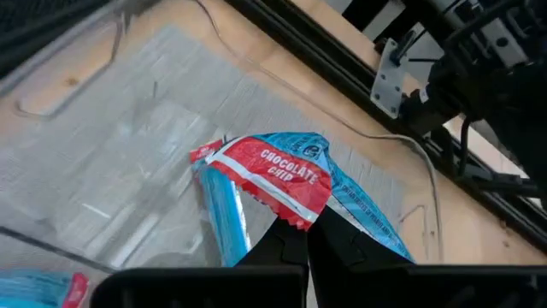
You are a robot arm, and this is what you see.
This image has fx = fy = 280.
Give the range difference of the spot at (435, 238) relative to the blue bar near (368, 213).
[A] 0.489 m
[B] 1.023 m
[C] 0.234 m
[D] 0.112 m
C
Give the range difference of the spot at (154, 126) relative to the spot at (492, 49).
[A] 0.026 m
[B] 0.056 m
B
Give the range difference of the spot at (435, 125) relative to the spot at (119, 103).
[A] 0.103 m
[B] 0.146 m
B
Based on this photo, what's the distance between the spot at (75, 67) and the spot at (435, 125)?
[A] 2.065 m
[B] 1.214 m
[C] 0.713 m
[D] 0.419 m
D
